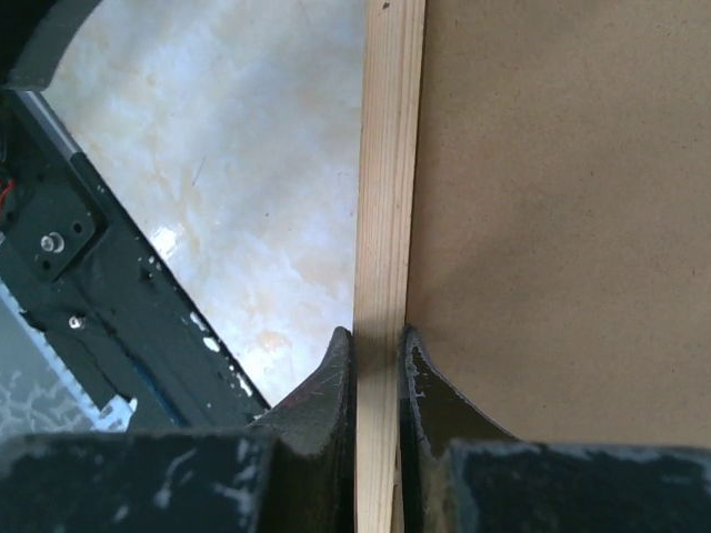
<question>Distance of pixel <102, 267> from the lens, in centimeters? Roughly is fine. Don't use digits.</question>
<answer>thirty-two centimetres</answer>
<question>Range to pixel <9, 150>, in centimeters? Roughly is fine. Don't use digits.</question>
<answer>thirty-two centimetres</answer>
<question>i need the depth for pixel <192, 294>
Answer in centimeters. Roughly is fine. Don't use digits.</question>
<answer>thirty centimetres</answer>
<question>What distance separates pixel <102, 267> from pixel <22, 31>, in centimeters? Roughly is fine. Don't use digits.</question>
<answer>twenty-one centimetres</answer>
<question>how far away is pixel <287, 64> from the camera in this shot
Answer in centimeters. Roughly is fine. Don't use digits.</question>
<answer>twenty-five centimetres</answer>
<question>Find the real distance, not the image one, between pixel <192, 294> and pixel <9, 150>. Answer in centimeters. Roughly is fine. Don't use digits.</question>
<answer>fifteen centimetres</answer>
